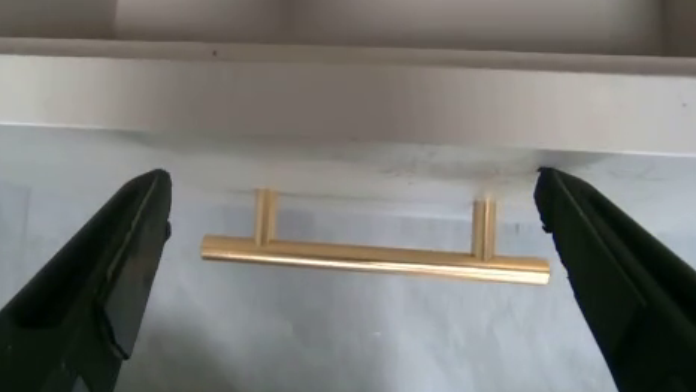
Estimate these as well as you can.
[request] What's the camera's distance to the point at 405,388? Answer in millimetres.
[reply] The depth is 656mm.
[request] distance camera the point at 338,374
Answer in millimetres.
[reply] It's roughly 660mm from the lens.
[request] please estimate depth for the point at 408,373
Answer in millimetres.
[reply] Roughly 655mm.
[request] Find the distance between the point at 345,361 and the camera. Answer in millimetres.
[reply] The depth is 659mm.
